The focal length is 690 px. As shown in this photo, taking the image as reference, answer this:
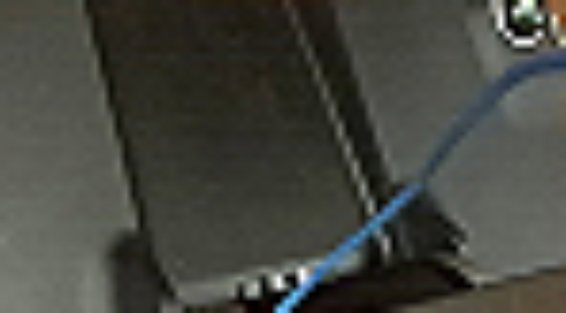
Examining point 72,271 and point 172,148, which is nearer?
point 72,271

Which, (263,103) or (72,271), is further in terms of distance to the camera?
(263,103)

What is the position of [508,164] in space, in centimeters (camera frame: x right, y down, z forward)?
(18.2, 0.7, 56.6)

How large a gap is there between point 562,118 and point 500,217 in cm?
12.8

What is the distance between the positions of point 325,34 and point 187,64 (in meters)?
0.113

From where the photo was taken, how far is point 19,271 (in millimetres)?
390

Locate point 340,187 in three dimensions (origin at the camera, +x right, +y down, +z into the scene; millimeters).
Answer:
(43, 24, 523)

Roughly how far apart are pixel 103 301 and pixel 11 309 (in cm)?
5.0

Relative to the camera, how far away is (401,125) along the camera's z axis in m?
0.533

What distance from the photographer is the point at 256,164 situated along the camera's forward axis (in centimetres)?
50.4

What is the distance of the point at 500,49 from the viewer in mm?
603

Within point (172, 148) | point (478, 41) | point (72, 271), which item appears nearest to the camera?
point (72, 271)

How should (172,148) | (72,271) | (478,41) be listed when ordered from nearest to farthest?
(72,271) → (172,148) → (478,41)

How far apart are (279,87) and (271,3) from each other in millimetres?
81

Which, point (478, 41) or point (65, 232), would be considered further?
point (478, 41)

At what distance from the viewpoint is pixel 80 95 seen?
438mm

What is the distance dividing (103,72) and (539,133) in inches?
14.28

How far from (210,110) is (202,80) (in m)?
0.026

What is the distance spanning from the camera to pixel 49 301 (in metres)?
0.389

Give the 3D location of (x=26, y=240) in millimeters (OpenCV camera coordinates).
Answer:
(-149, 49, 396)

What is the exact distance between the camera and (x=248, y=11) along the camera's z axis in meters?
0.567

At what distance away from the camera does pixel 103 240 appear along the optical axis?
40.9 cm

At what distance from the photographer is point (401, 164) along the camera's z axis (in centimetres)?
51.9
